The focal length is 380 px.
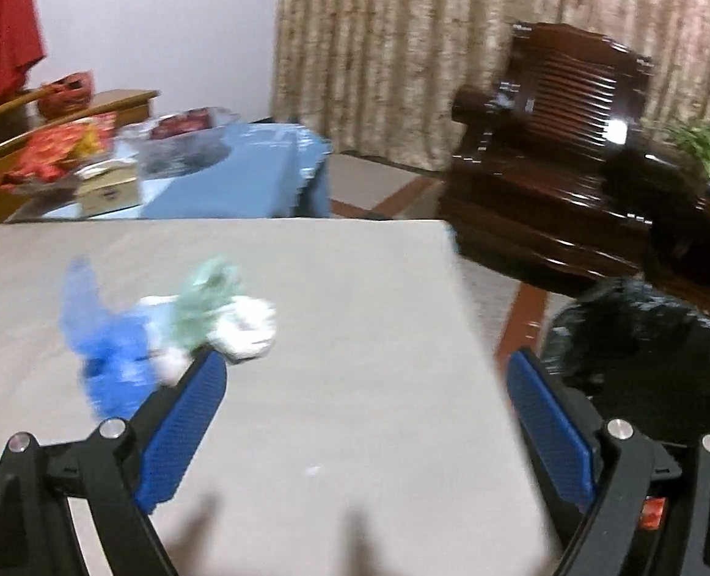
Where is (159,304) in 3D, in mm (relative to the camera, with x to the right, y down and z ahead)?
(-183, 19, 320)

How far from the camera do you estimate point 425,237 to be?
1.701ft

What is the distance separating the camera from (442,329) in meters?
0.369

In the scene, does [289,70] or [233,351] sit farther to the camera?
[289,70]

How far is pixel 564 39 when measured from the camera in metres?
1.248

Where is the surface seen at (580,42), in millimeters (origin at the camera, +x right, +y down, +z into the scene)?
(1038, -1105, 1216)

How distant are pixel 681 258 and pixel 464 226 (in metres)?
0.927

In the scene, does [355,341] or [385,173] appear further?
[385,173]

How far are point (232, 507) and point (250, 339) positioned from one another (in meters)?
0.146

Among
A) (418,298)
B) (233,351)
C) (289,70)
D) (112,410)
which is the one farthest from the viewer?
(289,70)

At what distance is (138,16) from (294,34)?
111.6cm

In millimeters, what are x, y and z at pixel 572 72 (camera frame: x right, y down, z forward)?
(998, -967, 1296)

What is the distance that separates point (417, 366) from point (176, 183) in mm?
548

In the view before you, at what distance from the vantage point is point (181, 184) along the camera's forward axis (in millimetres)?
617

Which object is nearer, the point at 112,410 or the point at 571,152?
the point at 112,410

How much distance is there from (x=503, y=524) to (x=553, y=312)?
3.626 feet

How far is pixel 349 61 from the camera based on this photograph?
77.81 inches

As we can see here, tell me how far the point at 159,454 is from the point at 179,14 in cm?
218.5

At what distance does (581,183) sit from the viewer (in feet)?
4.049

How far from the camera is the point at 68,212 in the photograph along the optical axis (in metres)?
0.515

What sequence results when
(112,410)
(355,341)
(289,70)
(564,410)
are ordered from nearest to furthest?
(564,410) → (112,410) → (355,341) → (289,70)

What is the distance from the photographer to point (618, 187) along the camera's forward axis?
1.160 meters

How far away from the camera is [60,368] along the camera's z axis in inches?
11.06
